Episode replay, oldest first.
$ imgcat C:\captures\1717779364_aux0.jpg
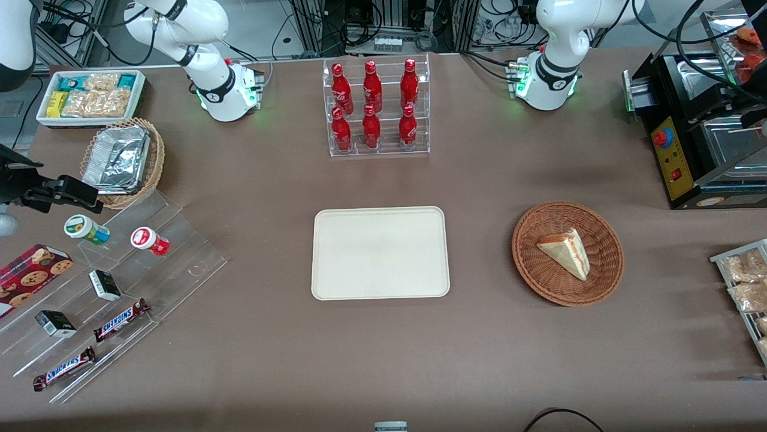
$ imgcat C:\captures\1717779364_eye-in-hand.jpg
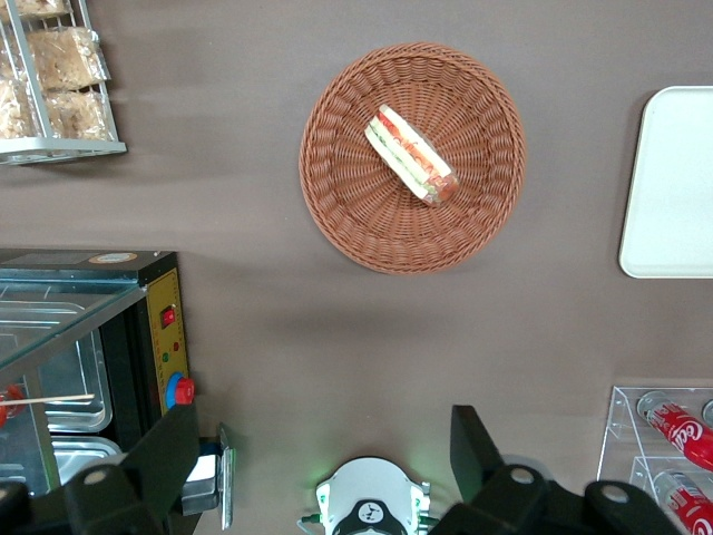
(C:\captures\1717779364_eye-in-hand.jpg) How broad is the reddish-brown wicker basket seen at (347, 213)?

293 millimeters.

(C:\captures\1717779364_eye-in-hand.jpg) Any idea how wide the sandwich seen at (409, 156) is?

51 millimeters.

